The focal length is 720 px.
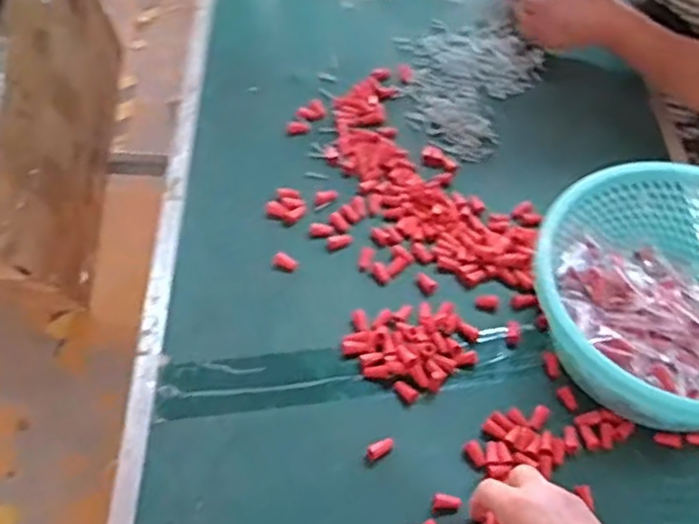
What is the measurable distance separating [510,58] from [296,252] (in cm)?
42.9

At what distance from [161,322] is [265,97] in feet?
1.108

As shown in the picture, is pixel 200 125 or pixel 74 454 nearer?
pixel 200 125

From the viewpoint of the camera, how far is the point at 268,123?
885mm

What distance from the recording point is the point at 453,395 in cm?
65.5

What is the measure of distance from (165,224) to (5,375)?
88.5cm

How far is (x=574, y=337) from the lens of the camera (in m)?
0.591

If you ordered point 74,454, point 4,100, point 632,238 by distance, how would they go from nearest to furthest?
point 632,238 → point 4,100 → point 74,454

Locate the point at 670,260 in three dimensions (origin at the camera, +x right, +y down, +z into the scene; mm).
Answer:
(336, -1, 744)

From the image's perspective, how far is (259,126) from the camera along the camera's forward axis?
0.879 metres

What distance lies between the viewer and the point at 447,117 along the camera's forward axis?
88.7 cm

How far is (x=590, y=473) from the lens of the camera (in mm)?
623

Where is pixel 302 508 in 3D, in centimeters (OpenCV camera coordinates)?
(-4.1, 21.8, 62.0)

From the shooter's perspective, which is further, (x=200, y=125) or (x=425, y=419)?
(x=200, y=125)

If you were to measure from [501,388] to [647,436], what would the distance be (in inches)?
5.53

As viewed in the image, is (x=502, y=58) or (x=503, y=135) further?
(x=502, y=58)

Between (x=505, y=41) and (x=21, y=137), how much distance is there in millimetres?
809

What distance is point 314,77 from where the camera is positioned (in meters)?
0.942

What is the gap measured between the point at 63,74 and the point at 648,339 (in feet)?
3.773

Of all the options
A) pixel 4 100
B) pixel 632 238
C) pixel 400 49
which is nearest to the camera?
pixel 632 238

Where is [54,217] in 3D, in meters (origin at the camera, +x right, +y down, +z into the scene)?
(-0.541, -0.077, 1.387)

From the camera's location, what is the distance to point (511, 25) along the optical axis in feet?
3.321

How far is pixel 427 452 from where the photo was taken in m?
0.640
